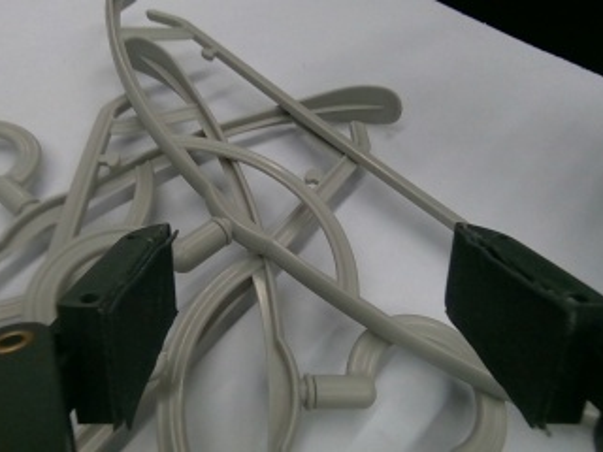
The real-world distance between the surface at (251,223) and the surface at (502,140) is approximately 0.210 m.
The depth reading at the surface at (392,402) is 0.175 m.
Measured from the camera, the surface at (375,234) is 0.229 m away.
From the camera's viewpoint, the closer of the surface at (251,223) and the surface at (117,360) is the surface at (117,360).
